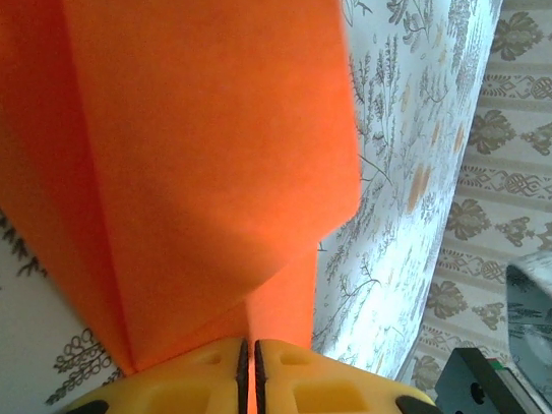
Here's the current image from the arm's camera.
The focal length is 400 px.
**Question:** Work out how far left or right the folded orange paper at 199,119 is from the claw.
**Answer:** left 0.4in

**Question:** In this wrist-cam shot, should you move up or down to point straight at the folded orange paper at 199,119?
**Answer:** up

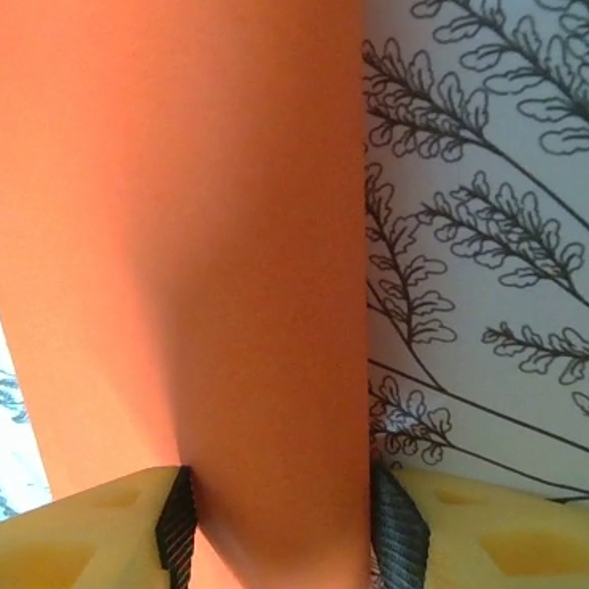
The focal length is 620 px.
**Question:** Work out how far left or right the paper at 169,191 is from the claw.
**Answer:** left 0.7in

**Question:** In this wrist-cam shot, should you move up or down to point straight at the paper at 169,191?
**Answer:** up

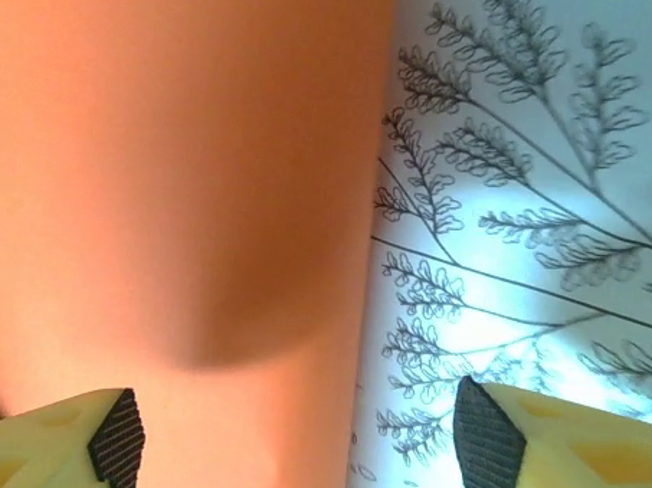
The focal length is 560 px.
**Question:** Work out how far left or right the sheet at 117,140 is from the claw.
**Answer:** left 1.2in

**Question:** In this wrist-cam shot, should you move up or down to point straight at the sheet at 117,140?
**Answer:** up

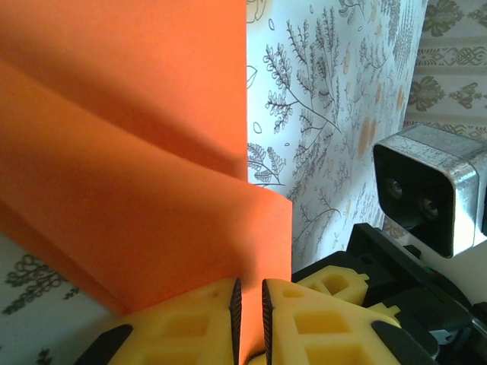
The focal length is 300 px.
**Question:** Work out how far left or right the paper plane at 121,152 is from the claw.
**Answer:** left 1.1in

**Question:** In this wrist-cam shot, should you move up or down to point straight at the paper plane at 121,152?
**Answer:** up

